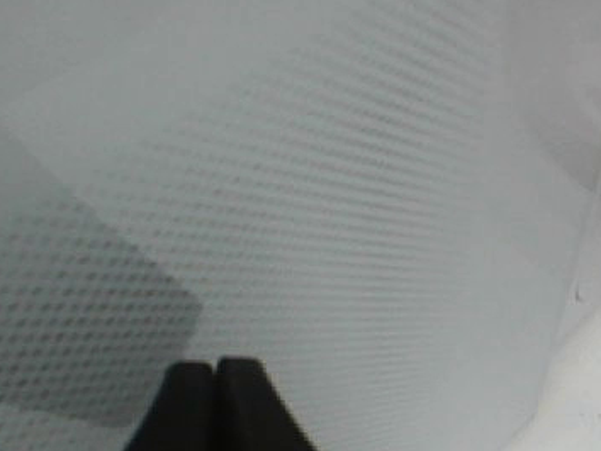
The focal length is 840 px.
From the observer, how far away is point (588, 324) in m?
0.324

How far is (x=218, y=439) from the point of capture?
3.80 inches

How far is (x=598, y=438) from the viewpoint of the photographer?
293 mm

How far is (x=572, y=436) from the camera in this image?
0.966 ft
